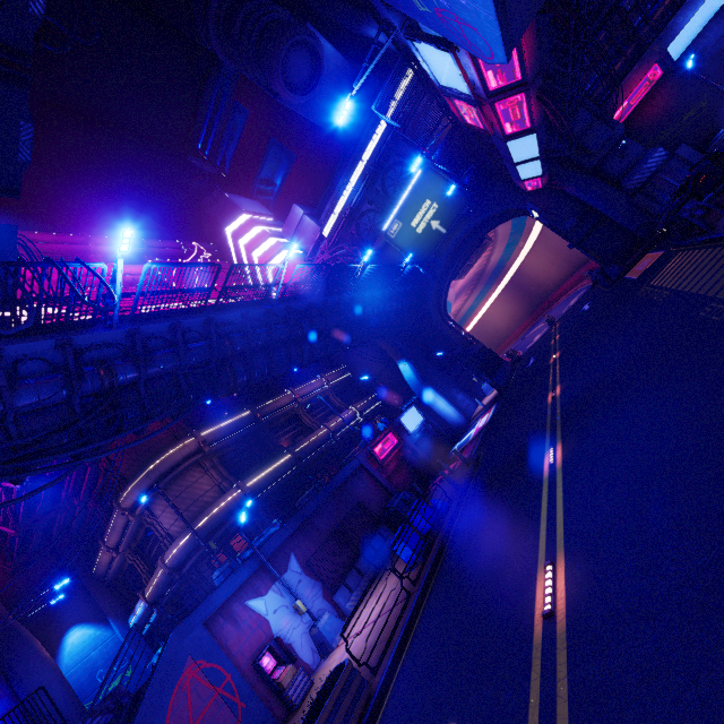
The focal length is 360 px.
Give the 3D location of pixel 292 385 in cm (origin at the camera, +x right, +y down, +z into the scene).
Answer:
(-682, 227, 3550)

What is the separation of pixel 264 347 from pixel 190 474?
434 inches

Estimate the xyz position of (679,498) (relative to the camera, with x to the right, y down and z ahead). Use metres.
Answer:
(4.78, 2.05, 5.45)

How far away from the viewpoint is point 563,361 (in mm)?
19312

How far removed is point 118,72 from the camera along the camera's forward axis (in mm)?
52562

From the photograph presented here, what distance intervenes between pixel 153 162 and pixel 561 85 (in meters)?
55.1

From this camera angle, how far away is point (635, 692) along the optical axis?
3.90 meters

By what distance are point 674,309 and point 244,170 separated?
57.5 metres

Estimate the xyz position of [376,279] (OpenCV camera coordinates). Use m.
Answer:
(1.06, -6.12, 27.03)

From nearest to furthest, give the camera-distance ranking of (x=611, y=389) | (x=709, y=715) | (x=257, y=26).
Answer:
1. (x=709, y=715)
2. (x=611, y=389)
3. (x=257, y=26)

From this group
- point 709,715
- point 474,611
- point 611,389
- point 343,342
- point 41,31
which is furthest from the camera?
point 41,31

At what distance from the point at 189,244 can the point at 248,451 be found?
28.4 metres

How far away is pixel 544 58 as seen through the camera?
23.0 metres

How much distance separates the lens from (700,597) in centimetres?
408

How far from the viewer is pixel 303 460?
91.9 feet

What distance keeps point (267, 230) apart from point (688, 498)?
4649 cm

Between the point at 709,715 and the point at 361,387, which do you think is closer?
the point at 709,715

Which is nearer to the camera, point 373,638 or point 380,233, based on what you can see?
point 373,638

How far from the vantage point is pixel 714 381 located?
22.7ft

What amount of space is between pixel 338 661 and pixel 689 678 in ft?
38.1

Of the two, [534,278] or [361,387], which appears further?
[534,278]

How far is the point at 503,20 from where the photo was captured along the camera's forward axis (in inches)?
279

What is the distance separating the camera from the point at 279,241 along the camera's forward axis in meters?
44.2
